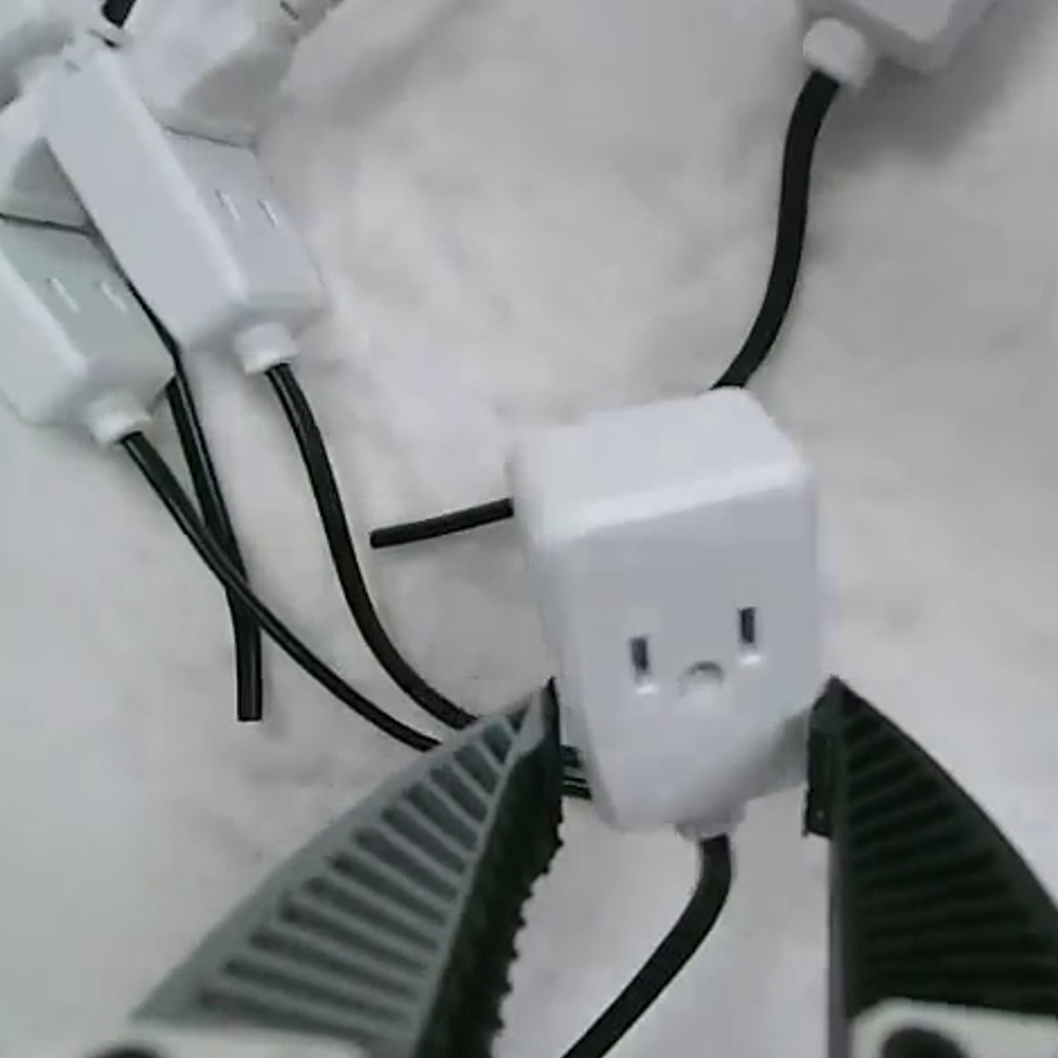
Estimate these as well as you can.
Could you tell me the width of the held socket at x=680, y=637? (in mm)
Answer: 32 mm
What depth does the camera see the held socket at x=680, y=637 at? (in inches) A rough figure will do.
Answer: 5 in
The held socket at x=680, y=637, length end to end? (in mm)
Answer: 53 mm
